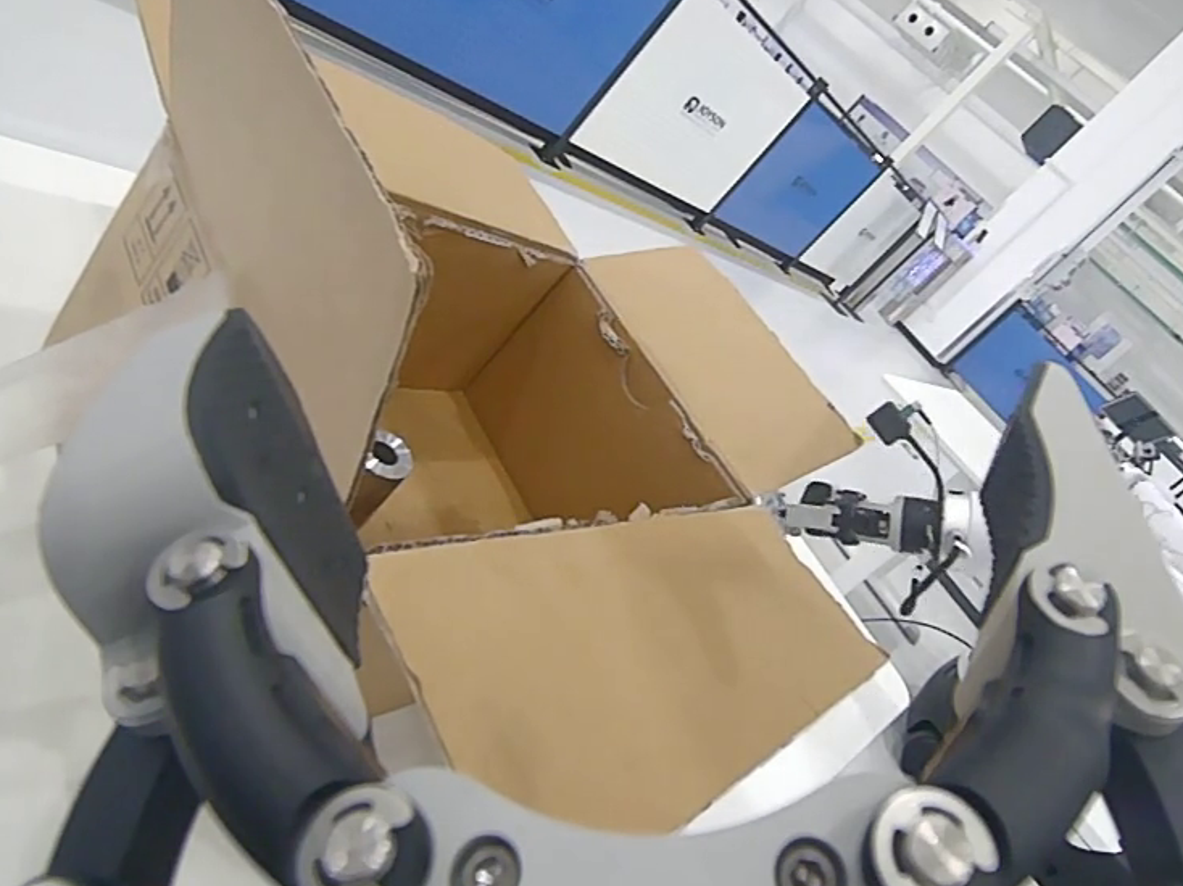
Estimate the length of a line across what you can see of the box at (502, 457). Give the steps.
Actual size ≈ 41.0 cm
Endpoints: (135, 183), (831, 703)
Apparent size = sqrt((831 - 135)^2 + (703 - 183)^2) = 869 px
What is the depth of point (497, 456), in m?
0.615
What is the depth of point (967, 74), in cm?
648.3
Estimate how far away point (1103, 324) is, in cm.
664.4
